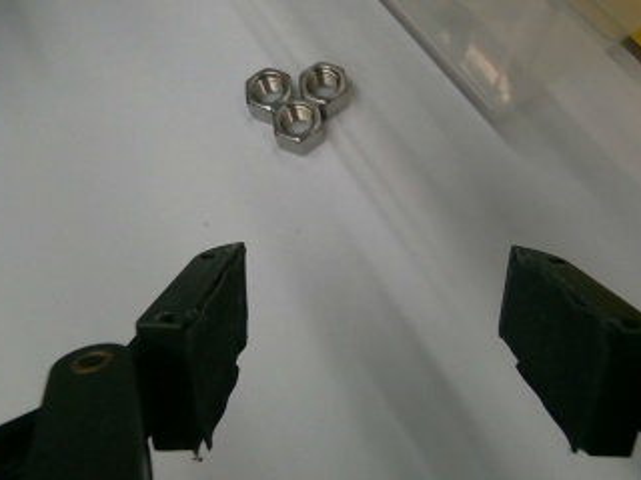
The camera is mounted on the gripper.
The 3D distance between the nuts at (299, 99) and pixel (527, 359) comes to 5.7 in.
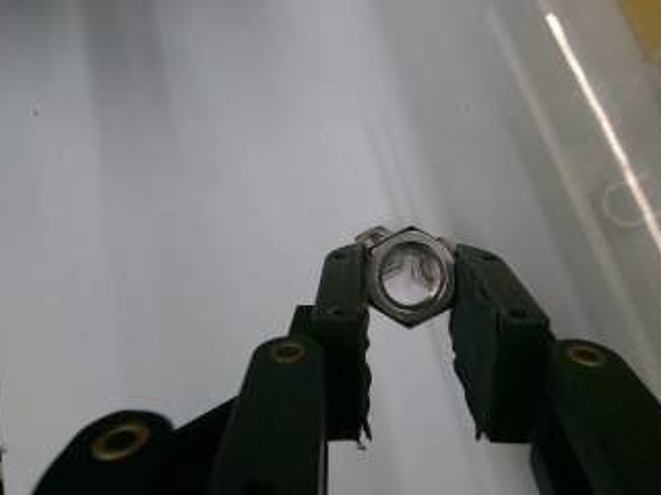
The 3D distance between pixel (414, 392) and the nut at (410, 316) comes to 3.9 in.
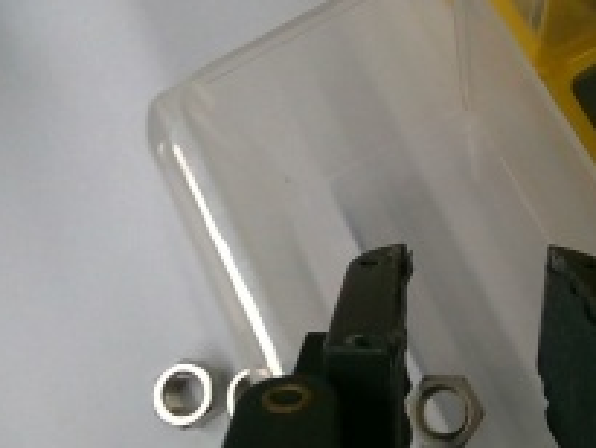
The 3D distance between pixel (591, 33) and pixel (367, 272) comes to 5.8 in.
